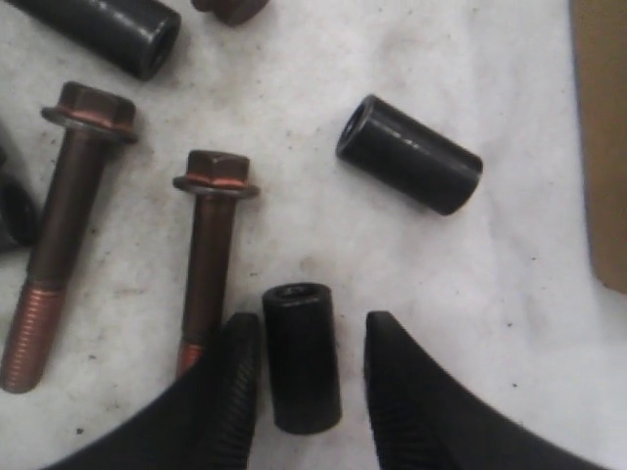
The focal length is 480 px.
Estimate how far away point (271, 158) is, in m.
0.125
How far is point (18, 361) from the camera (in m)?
0.110
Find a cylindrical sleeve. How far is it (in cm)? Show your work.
Location: (301, 357)
Endpoints: (295, 283), (309, 434)
Span in the image = √((309 − 295)² + (434 − 283)²) = 152 px
Actual span ≈ 3.6 cm
Depth = focal length × actual span ÷ span in the image = 480 × 3.6 ÷ 152 = 11.4 cm
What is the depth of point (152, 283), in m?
0.123
